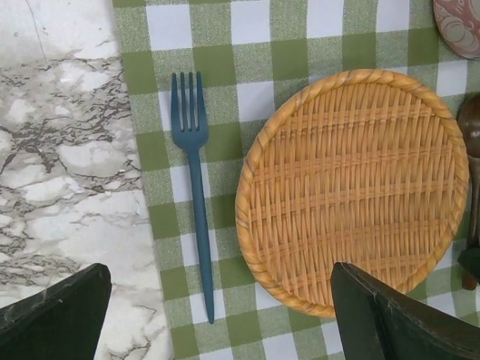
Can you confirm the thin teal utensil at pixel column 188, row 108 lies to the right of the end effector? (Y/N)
N
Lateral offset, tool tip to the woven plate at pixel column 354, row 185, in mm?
My estimate is 90mm to the right.
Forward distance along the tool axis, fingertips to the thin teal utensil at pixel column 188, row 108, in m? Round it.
0.13m from the fingertips.
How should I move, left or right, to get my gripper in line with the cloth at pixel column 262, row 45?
Right for the cloth at pixel column 262, row 45.
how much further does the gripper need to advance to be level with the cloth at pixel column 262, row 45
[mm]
165mm forward.
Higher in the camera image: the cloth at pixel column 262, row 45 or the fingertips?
The cloth at pixel column 262, row 45 is higher in the camera image.
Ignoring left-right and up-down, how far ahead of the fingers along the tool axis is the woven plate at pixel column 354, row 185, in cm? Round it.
Around 12cm forward.
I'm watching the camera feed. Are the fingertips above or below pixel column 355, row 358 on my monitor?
In the photo, the fingertips are above pixel column 355, row 358.
